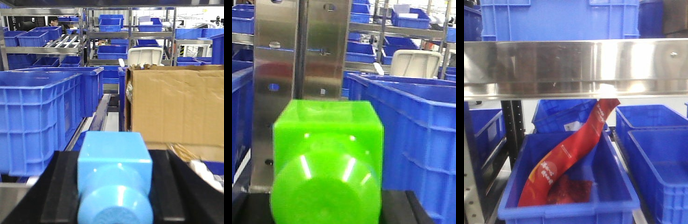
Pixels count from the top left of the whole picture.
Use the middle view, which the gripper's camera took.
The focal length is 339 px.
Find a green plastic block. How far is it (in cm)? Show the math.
Position in the image: (328, 154)
Edge pixels: (270, 197), (381, 200)
Size in the image = sqrt((381 - 270)**2 + (200 - 197)**2) = 111 px
True size ~ 3.0 cm
Depth = focal length * true size / size in the image = 339 * 3.0 / 111 = 9.2 cm
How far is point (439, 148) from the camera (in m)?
0.374
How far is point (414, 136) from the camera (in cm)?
39.2
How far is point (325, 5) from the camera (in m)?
0.368
